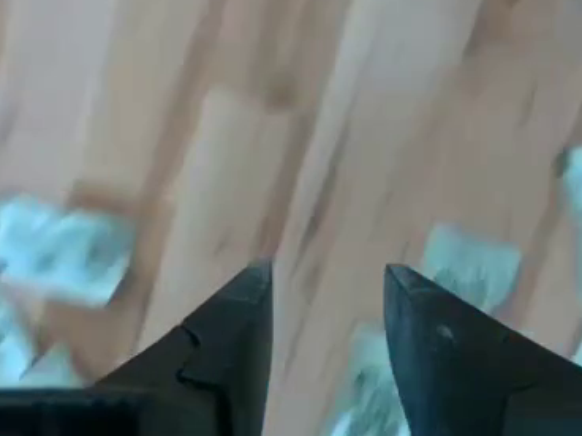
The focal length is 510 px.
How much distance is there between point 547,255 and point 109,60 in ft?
0.602

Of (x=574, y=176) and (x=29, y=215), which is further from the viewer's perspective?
(x=29, y=215)

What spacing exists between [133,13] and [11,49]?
0.054 meters

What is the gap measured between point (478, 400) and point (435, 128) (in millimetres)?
138

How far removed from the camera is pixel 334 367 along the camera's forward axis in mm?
203

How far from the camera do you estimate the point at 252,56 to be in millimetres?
194

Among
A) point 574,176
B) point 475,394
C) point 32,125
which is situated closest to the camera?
point 475,394

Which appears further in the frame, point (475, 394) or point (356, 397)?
point (356, 397)

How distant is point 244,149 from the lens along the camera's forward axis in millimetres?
198

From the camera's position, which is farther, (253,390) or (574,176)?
(574,176)

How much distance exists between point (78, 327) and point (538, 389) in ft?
0.641

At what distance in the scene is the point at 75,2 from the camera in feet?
0.653

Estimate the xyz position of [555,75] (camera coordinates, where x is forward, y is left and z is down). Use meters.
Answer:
(0.183, -0.096, -0.052)

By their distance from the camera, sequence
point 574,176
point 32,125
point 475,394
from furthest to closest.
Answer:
point 32,125, point 574,176, point 475,394

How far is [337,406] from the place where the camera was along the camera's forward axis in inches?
8.02

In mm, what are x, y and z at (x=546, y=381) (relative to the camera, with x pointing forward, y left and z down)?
(62, -31, 20)

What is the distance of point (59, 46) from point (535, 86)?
0.184 metres

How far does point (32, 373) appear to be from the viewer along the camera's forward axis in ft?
0.711

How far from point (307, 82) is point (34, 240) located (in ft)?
0.422

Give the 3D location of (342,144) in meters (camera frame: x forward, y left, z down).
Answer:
(0.194, -0.019, -0.028)

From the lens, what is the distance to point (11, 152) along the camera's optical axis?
0.209 m

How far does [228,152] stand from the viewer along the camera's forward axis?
199 mm

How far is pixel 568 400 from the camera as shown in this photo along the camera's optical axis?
5.7 centimetres
